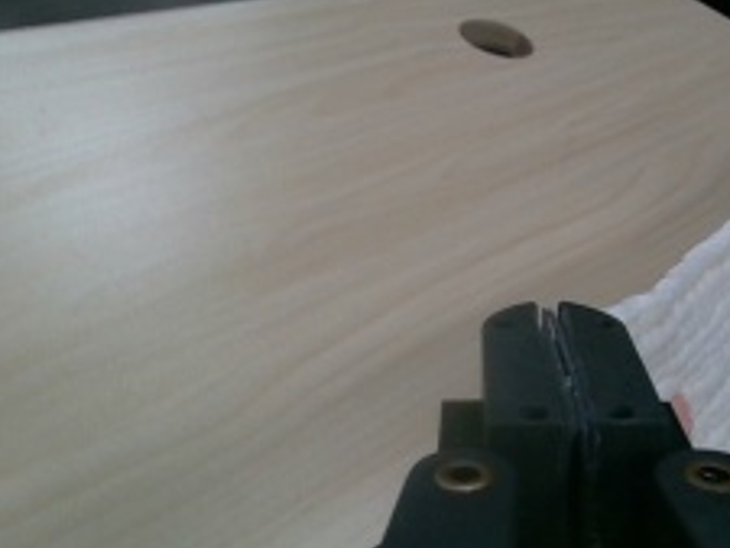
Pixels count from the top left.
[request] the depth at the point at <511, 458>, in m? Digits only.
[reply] 0.076
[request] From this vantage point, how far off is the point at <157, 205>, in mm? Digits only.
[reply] 288
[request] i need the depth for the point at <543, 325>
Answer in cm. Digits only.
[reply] 10.2
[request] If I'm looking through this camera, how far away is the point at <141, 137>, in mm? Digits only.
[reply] 317
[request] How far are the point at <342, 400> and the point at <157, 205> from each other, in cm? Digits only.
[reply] 11.2
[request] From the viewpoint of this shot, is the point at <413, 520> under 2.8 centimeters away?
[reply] No
